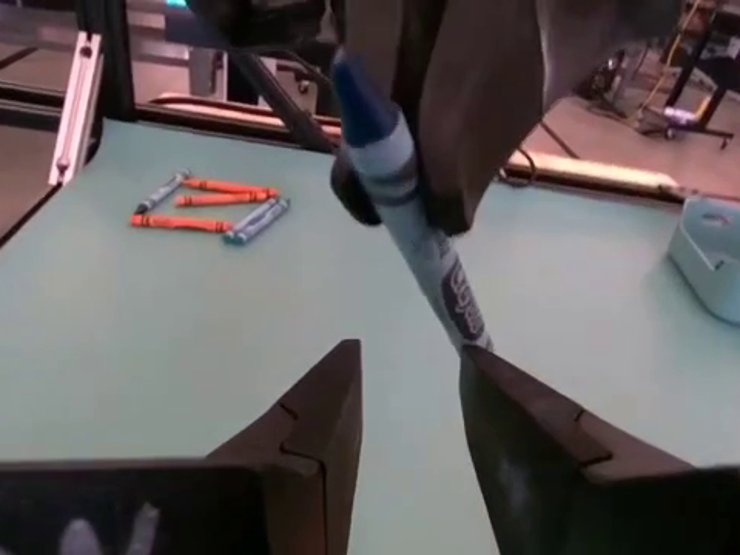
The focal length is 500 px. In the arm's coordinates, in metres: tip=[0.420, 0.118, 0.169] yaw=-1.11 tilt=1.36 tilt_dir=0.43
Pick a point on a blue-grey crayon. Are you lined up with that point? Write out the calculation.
Blue-grey crayon: pixel (376, 139)
Going straight down, the gripper lands at: (419, 364)
Offset right in the image ≈ -0.018 m
Offset up in the image ≈ -0.013 m (measured parallel to the ground, though from here the point appears above the landing spot)
Image right, in the arm's axes = (cos(yaw), sin(yaw)) = (cos(-1.11), sin(-1.11)) = (0.445, -0.896)
Image up, in the arm's axes = (-sin(yaw), cos(yaw)) = (0.896, 0.445)
Move = offset right * image right + offset up * image up = -0.018 * (0.445, -0.896) + (-0.013) * (0.896, 0.445) = (-0.020, 0.010) m
Goal = tip + move = (0.420, 0.118) + (-0.020, 0.010) = (0.400, 0.128) m
Length of the move = sqrt((-0.020)^2 + 0.010^2) = 0.022 m
Lined up (within 0.02 m)? 0.022 >= 0.02, so no
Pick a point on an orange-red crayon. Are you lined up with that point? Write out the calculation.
Orange-red crayon: pixel (213, 225)
Going straight down, the gripper lands at: (419, 364)
Offset right in the image ≈ -0.129 m
Offset up in the image ≈ 0.307 m
Image right, in the arm's axes = (cos(yaw), sin(yaw)) = (cos(-1.11), sin(-1.11)) = (0.445, -0.896)
Image up, in the arm's axes = (-sin(yaw), cos(yaw)) = (0.896, 0.445)
Move = offset right * image right + offset up * image up = -0.129 * (0.445, -0.896) + 0.307 * (0.896, 0.445) = (0.218, 0.252) m
Goal = tip + move = (0.420, 0.118) + (0.218, 0.252) = (0.638, 0.370) m
Length of the move = sqrt(0.218^2 + 0.252^2) = 0.333 m
Lined up (within 0.02 m)? 0.333 >= 0.02, so no
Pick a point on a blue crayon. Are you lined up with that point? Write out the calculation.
Blue crayon: pixel (244, 233)
Going straight down, the gripper lands at: (419, 364)
Offset right in the image ≈ -0.101 m
Offset up in the image ≈ 0.301 m
Image right, in the arm's axes = (cos(yaw), sin(yaw)) = (cos(-1.11), sin(-1.11)) = (0.445, -0.896)
Image up, in the arm's axes = (-sin(yaw), cos(yaw)) = (0.896, 0.445)
Move = offset right * image right + offset up * image up = -0.101 * (0.445, -0.896) + 0.301 * (0.896, 0.445) = (0.225, 0.224) m
Goal = tip + move = (0.420, 0.118) + (0.225, 0.224) = (0.645, 0.342) m
Length of the move = sqrt(0.225^2 + 0.224^2) = 0.317 m
Lined up (within 0.02 m)? 0.317 >= 0.02, so no
